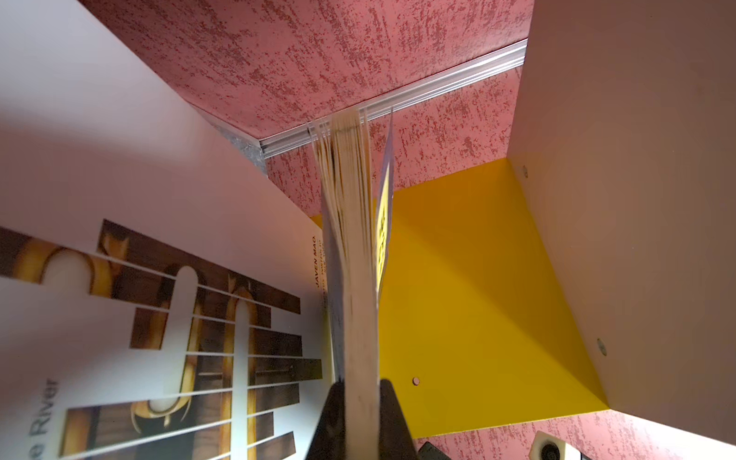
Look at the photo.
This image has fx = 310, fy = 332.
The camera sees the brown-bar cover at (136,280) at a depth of 106 mm.
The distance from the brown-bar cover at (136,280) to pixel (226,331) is 48 mm.
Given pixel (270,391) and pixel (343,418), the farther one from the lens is pixel (270,391).
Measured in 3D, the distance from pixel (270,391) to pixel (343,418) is 104 mm.
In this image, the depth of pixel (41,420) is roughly 75 mm.
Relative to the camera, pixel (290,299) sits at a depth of 208 mm.
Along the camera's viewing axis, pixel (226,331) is 143 mm out.
